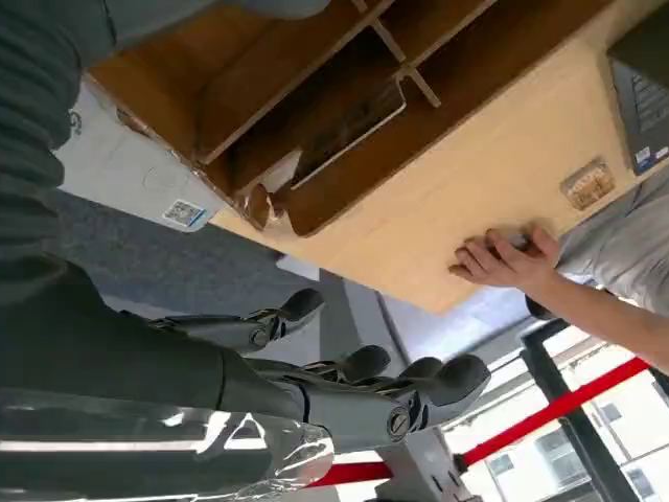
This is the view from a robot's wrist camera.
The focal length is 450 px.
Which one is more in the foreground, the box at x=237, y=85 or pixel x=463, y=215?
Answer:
box at x=237, y=85
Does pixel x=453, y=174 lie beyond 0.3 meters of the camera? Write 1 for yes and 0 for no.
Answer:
1
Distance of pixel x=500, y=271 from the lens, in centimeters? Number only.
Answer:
58.6
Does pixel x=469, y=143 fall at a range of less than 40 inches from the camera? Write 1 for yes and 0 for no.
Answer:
1
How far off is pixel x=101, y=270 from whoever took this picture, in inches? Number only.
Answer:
58.8
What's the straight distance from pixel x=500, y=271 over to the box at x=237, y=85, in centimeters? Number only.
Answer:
46.4
